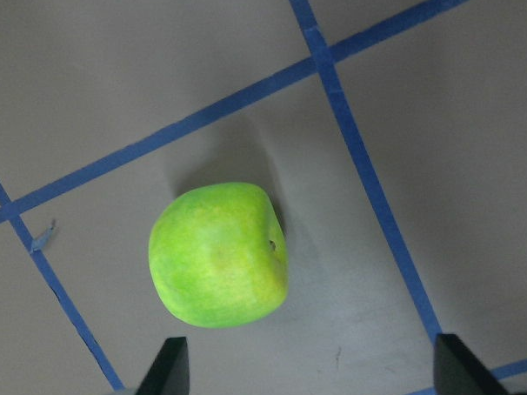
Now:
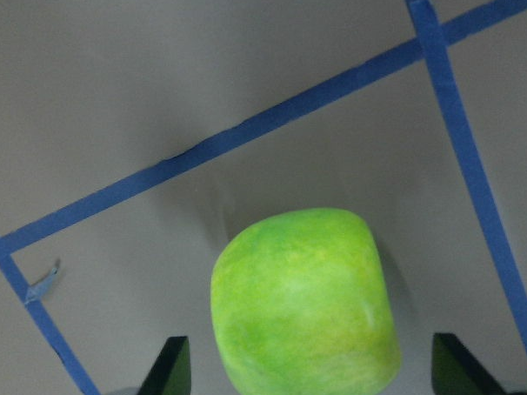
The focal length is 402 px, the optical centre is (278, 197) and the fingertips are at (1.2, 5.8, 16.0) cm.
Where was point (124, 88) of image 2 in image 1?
[99, 90]
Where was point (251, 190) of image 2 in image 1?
[196, 170]
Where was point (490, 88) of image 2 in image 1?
[371, 95]
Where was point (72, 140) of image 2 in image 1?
[62, 129]
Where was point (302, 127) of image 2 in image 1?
[231, 122]
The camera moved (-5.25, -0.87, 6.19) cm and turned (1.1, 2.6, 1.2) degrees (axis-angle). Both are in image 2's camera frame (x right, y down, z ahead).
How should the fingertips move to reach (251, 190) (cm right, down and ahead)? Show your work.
In image 1: (196, 170)
Lens distortion: small
Without the rotation = (196, 170) rotated by (-1.1, -2.6, -1.2) degrees = (176, 179)
Shift in x = 176 - 251 = -75 px
Pixels from centre = 176 - 278 = -102 px
Depth = (focal length · move right - pixels from centre · move ahead) / shift = (402 · (-5.25) - (-102) · 6.19) / (-75) = (-2110.5 - (-631.38)) / (-75) = -1479.12 / (-75) = 19.7 cm
Right of the camera = (x - centre x) · depth / focal length = (251 - 278) · 19.7 / 402 = -1.3 cm
Down from the camera = (y - centre y) · depth / focal length = (190 - 197) · 19.7 / 402 = -0.3 cm
Offset = (right, down, depth) - fingertips = (-1.3, -0.3, 19.7) - (1.2, 5.8, 16.0) = (-2.5, -6.1, 3.7) cm
Between the fingers? no
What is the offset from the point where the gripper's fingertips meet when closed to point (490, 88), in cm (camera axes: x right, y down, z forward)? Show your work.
In image 1: (371, 95)
Lens distortion: small
Without the rotation = (371, 95) rotated by (-1.1, -2.6, -1.2) degrees = (350, 102)
Shift in x = 350 - 490 = -140 px
Pixels from centre = 350 - 278 = 72 px
Depth = (focal length · move right - pixels from centre · move ahead) / shift = (402 · (-5.25) - 72 · 6.19) / (-140) = (-2110.5 - 445.68) / (-140) = -2556.18 / (-140) = 18.3 cm
Right of the camera = (x - centre x) · depth / focal length = (490 - 278) · 18.3 / 402 = 9.7 cm
Down from the camera = (y - centre y) · depth / focal length = (88 - 197) · 18.3 / 402 = -5.0 cm
Offset = (right, down, depth) - fingertips = (9.7, -5.0, 18.3) - (1.2, 5.8, 16.0) = (8.5, -10.8, 2.3) cm
Between the fingers? no
